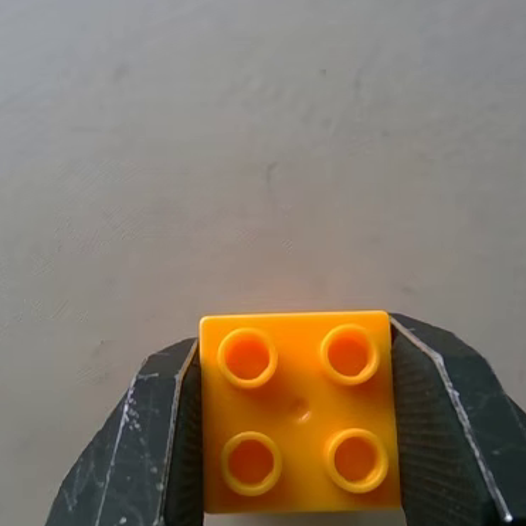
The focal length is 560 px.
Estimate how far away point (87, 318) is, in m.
0.12
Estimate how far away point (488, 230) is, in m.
0.13
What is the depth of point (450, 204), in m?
0.13
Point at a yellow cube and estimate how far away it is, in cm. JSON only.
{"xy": [298, 410], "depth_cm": 9.1}
